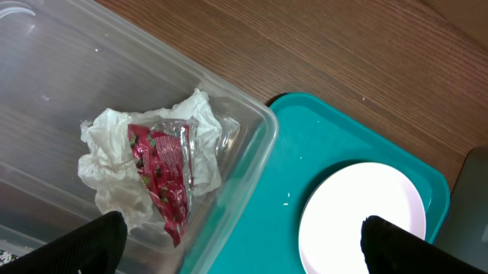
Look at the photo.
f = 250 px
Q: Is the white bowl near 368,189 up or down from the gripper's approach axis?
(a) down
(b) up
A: a
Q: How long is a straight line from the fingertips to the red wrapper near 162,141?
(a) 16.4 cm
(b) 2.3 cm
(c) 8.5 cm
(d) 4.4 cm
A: a
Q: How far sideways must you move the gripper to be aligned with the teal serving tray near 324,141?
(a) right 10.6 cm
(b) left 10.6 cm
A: a
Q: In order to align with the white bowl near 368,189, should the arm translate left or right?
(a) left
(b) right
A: b
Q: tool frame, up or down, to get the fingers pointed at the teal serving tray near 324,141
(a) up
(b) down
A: b
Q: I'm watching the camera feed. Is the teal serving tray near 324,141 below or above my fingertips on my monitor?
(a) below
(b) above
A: b
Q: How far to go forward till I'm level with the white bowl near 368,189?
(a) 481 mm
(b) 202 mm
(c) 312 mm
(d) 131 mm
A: b
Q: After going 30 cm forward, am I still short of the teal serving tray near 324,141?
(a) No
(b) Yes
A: a
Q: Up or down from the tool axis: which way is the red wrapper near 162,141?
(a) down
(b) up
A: a
